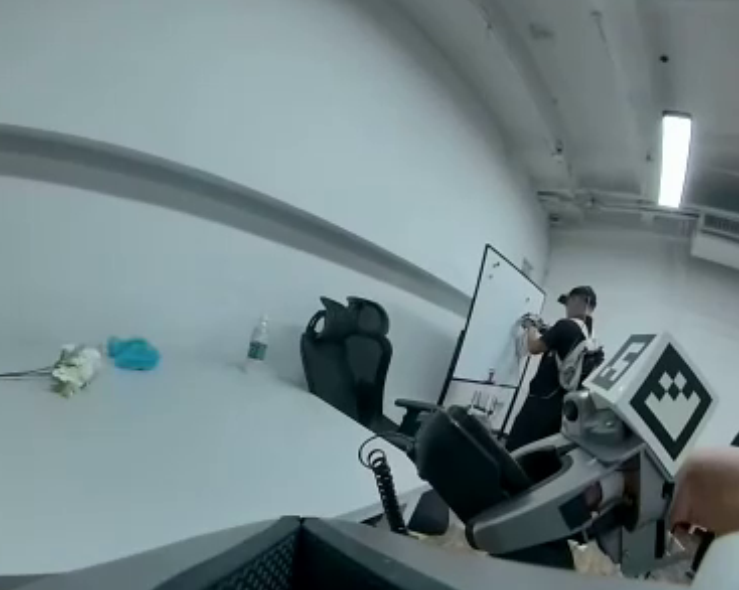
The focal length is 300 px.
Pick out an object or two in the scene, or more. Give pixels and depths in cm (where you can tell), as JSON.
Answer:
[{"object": "handset", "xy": [470, 464], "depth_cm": 18.2}, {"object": "coiled cord", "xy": [383, 484]}, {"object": "table", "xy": [109, 452], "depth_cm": 31.3}]

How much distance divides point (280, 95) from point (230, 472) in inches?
59.90

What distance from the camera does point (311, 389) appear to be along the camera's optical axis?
984 millimetres

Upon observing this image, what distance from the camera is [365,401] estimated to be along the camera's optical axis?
140.4 cm

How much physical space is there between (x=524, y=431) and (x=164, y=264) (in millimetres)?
2275

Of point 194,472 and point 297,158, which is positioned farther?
point 297,158

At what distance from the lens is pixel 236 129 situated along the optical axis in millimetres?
1167

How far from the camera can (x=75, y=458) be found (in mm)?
263

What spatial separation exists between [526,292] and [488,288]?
0.656 meters

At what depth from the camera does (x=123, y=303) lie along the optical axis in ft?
3.115

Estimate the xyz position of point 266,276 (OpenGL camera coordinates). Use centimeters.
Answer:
(-48.1, 10.0, -141.9)

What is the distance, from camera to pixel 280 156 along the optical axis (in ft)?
4.328

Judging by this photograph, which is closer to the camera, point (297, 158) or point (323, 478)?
point (323, 478)

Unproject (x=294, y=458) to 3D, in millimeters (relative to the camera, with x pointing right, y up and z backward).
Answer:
(-135, -310, -511)

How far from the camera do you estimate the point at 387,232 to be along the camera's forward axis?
1826 millimetres

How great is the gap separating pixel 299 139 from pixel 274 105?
0.187 metres

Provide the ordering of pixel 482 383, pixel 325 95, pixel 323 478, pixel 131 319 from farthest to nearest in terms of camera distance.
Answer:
pixel 482 383
pixel 325 95
pixel 131 319
pixel 323 478

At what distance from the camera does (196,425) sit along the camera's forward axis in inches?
19.86
